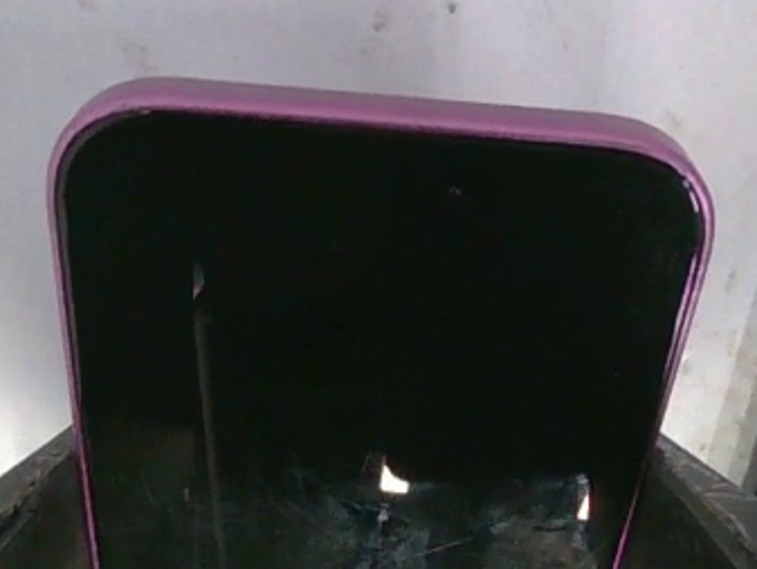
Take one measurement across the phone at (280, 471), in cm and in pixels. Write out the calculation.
Physical size ≈ 6.9 cm
Endpoints: (84, 471), (643, 471)
Apparent size = 643 - 84 = 559 px
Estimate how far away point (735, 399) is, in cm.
15.3
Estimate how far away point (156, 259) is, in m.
0.102
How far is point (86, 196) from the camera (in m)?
0.097
